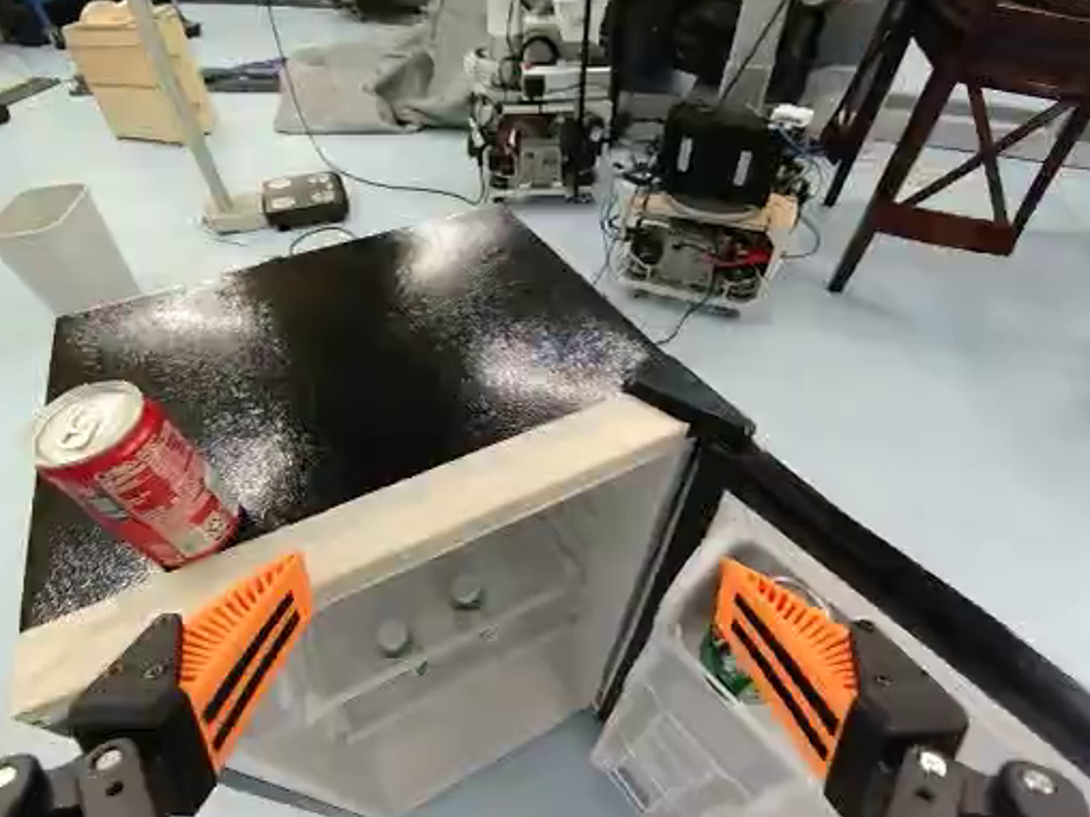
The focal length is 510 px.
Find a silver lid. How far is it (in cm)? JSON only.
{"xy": [86, 419], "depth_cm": 24.8}
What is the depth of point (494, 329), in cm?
45.4
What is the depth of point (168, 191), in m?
2.555
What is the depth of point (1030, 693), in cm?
26.3
